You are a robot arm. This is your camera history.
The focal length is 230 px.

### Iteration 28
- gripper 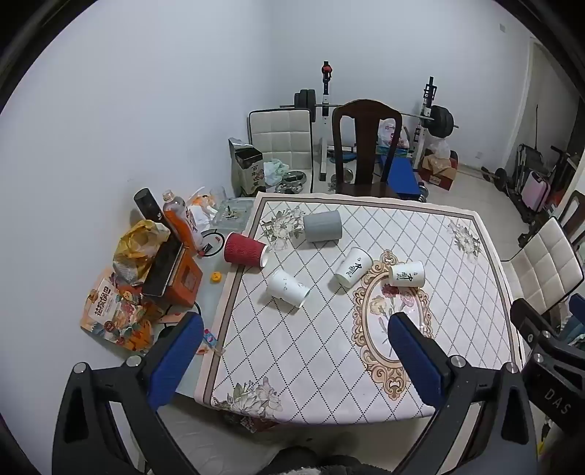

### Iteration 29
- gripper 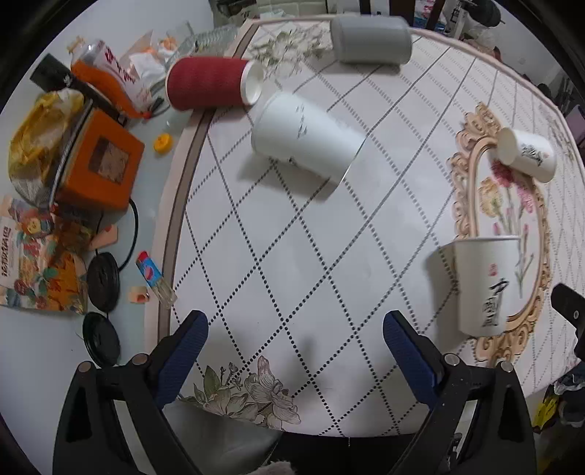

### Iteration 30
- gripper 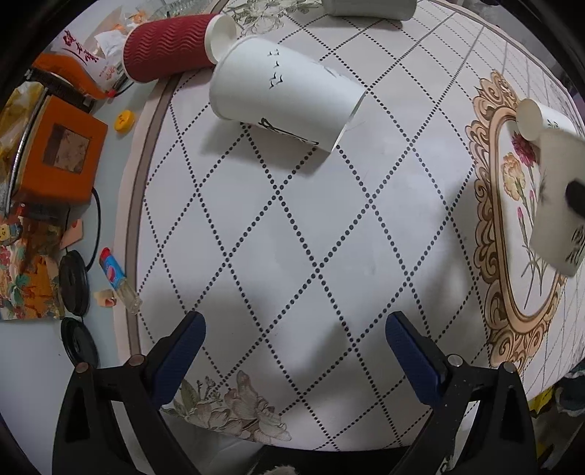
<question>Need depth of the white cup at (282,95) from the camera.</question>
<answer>0.109 m</answer>
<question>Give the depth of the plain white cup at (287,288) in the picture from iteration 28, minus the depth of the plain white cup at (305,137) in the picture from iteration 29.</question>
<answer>0.345 m</answer>
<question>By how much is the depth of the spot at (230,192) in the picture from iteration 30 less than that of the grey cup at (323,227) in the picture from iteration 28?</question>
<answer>0.447 m</answer>
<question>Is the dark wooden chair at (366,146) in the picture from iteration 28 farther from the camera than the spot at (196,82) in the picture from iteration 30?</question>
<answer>yes</answer>
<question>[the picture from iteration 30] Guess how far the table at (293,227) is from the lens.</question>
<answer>0.160 m</answer>
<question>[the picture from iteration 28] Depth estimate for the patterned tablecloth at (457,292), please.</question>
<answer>0.517 m</answer>
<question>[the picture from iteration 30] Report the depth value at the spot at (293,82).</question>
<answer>0.104 m</answer>
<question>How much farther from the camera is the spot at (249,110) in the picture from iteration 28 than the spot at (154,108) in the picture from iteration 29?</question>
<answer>1.009 m</answer>
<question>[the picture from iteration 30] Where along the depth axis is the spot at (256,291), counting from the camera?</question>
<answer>0.162 m</answer>
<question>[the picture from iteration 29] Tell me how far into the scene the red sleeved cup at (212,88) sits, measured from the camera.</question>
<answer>0.203 m</answer>
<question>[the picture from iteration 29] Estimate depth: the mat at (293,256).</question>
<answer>0.214 m</answer>
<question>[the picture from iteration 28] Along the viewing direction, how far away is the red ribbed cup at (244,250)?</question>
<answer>0.583 m</answer>
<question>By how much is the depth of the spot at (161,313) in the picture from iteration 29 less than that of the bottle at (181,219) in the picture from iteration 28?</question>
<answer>0.342 m</answer>
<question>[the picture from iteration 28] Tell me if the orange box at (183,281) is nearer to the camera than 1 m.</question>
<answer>yes</answer>
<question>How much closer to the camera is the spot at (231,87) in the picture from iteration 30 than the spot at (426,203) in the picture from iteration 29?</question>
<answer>0.094 m</answer>
